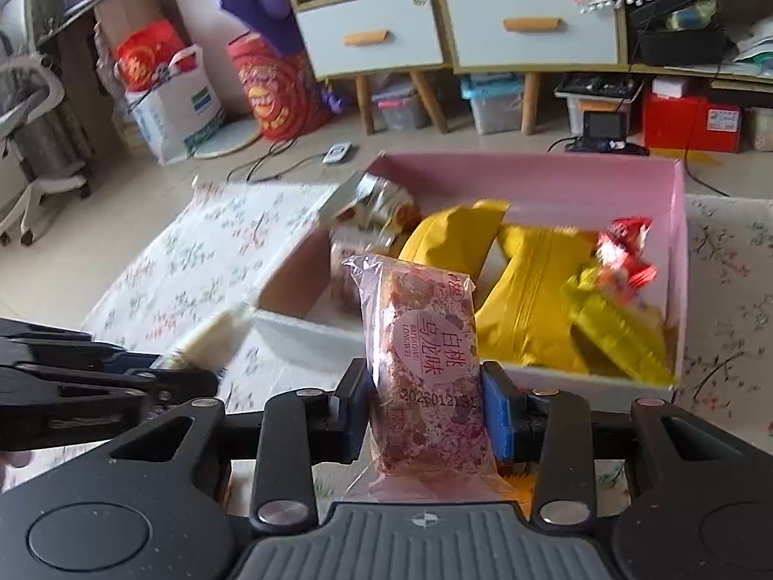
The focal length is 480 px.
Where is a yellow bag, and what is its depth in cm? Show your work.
Location: (455, 238)
Edges: (421, 222), (492, 243)
Size in pixels = √((492 − 421)² + (243 − 222)²) = 74 px
True size ≈ 4.8 cm
Distance from the camera = focal length × true size ÷ size in pixels = 480 × 4.8 ÷ 74 = 31.1 cm
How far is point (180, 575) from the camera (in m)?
0.04
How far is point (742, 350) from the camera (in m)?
0.24
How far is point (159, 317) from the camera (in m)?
0.39
